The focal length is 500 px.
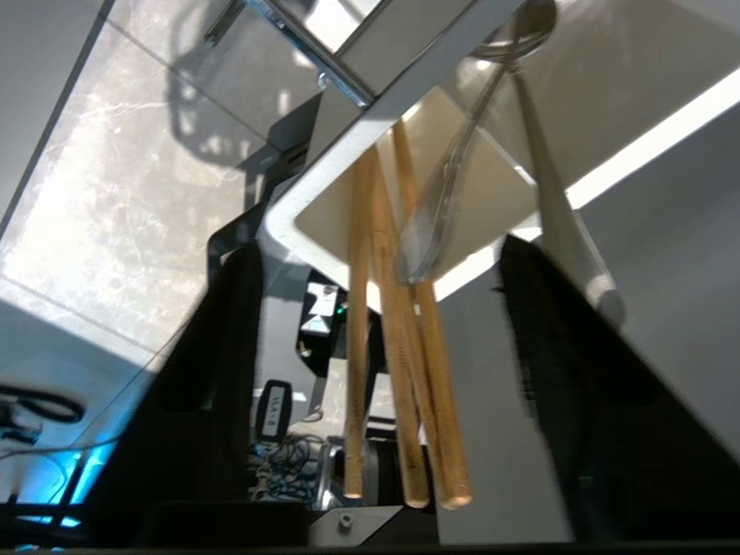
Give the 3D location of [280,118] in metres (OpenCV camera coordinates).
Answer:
(-0.140, -0.247, 0.770)

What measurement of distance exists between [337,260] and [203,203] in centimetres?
73.8

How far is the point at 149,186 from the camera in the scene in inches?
33.34

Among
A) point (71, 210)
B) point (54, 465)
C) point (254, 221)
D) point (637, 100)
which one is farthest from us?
point (54, 465)

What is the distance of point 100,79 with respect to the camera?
722 mm

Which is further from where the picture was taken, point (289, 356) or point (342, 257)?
point (289, 356)

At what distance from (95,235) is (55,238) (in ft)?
0.270

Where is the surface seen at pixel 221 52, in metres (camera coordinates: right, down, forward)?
(-0.213, -0.321, 0.702)

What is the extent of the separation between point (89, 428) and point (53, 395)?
0.502ft

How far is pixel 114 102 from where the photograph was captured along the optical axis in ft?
2.450

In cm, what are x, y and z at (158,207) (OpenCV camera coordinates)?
(-38.3, -12.6, 87.8)

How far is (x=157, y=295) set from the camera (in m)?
1.020

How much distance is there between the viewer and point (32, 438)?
4.426 ft

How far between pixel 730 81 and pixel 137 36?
2.421ft

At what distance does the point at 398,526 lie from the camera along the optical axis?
0.383 metres

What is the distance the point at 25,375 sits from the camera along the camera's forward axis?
3.957 feet

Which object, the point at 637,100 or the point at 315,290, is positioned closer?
the point at 637,100

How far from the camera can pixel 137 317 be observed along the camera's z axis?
1.061 metres

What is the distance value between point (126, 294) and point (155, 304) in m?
0.062

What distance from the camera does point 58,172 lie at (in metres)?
0.824

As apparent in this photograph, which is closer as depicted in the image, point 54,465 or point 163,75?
point 163,75

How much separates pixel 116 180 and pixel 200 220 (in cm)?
15.5

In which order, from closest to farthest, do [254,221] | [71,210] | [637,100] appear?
[637,100] < [254,221] < [71,210]
